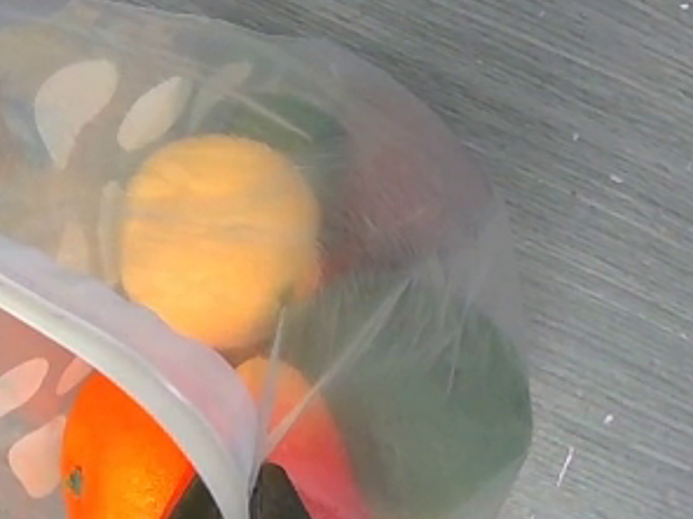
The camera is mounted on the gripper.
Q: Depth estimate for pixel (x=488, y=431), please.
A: 355 mm
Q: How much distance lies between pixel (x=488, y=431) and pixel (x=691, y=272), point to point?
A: 96 mm
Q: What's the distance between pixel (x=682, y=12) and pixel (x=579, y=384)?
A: 140 mm
